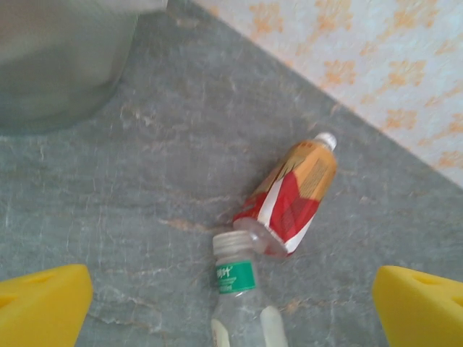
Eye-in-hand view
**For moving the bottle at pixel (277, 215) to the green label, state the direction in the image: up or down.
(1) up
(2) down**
(2)

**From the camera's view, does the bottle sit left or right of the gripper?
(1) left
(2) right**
(2)

